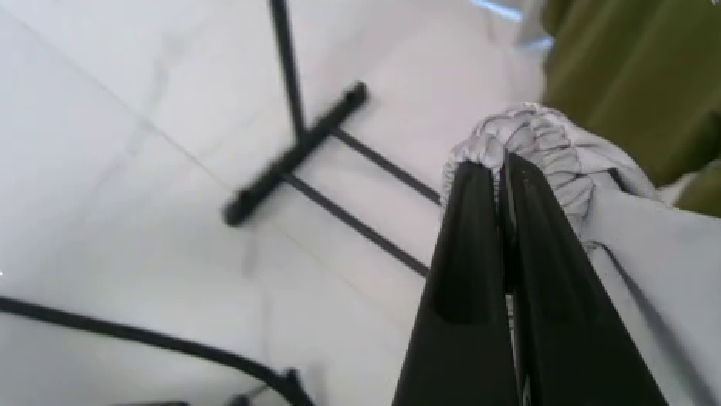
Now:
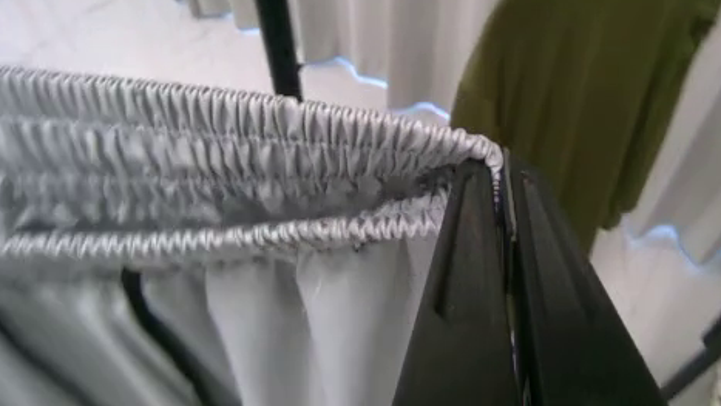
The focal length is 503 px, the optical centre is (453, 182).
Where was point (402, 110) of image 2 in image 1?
out of view
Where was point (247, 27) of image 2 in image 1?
out of view
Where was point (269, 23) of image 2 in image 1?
out of view
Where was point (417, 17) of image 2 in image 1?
out of view
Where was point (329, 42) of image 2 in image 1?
out of view
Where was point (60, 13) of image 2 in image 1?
out of view
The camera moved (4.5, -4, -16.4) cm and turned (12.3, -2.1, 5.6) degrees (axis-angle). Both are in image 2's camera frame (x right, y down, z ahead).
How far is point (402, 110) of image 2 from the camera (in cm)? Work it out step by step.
Same point in image 1: out of view, so can't triangulate
Depth by eye ≈ 159.8 cm
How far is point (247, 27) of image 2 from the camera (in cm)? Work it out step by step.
Same point in image 1: out of view, so can't triangulate
Depth by eye ≈ 182.3 cm
